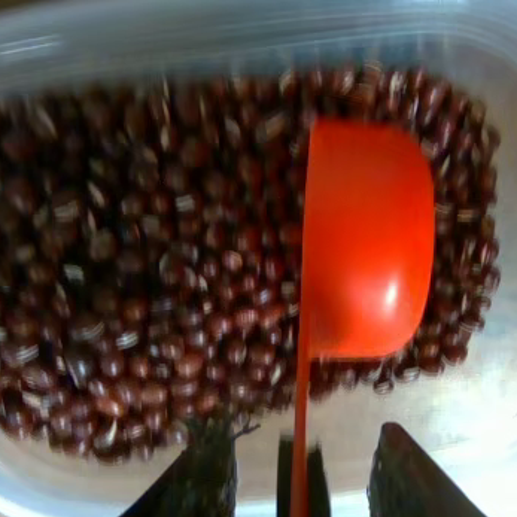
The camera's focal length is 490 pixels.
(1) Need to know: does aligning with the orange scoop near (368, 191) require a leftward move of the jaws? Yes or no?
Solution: No
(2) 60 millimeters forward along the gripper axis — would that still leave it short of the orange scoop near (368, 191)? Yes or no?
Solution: No
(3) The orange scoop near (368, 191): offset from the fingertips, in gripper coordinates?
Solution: Right 14 millimeters, up 40 millimeters and forward 38 millimeters
